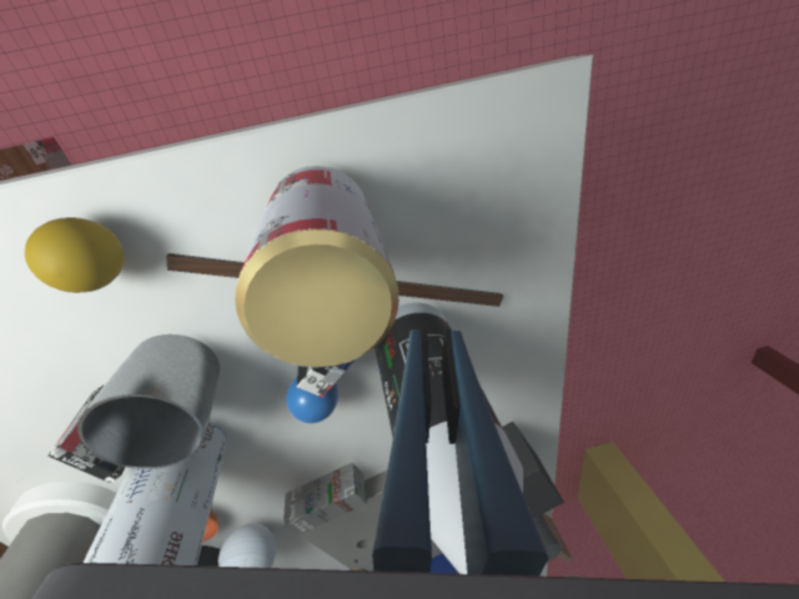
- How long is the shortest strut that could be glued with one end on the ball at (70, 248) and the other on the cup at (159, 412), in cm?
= 5.3
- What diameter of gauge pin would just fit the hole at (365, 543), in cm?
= 2.0
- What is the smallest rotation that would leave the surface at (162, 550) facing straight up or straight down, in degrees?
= 90
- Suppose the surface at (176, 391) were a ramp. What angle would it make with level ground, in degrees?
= 89
